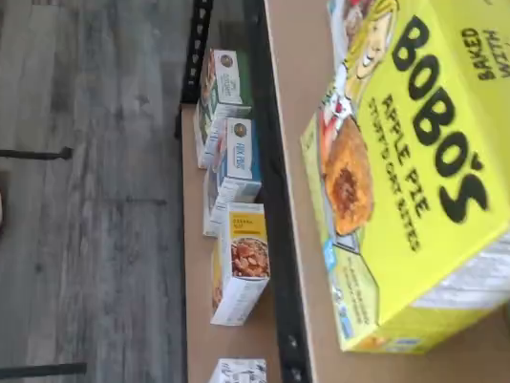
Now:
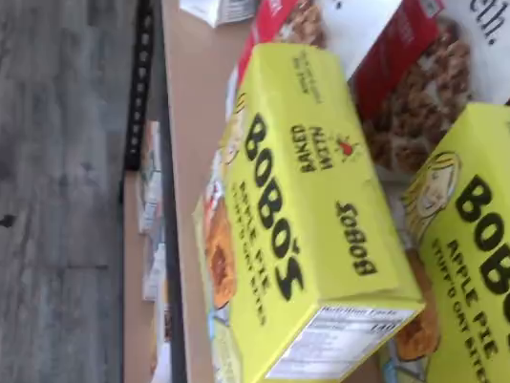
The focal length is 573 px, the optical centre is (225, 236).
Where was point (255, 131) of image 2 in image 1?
[410, 37]
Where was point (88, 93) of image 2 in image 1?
[141, 21]
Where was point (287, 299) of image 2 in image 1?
[459, 221]
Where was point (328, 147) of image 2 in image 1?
[505, 53]
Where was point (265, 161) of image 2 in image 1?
[427, 70]
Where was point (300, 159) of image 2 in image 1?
[475, 65]
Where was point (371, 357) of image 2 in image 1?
hidden
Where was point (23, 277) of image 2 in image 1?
[84, 210]
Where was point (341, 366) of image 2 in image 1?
[497, 296]
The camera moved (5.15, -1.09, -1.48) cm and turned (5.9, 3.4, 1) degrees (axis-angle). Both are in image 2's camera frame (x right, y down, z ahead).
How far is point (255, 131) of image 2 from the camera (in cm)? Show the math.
Match in image 1: (410, 37)
Lens distortion: small
With the camera's turn undone = (410, 37) rotated by (-5.9, -3.4, -1) degrees = (365, 101)
Shift in x = 365 - 255 = 110 px
Pixels from centre = 365 - 225 = 140 px
Depth = (focal length × move right - pixels from centre × move ahead) / shift = (573 × 5.15 - 140 × (-1.48)) / 110 = (2950.95 - (-207.2)) / 110 = 3158.15 / 110 = 28.7 cm
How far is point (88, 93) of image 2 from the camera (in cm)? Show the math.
Match in image 1: (141, 21)
Lens distortion: small
With the camera's turn undone = (141, 21) rotated by (-5.9, -3.4, -1) degrees = (106, 86)
Shift in x = 106 - 88 = 18 px
Pixels from centre = 106 - 225 = -119 px
Depth = (focal length × move right - pixels from centre × move ahead) / shift = (573 × 5.15 - (-119) × (-1.48)) / 18 = (2950.95 - 176.12) / 18 = 2774.83 / 18 = 154.2 cm
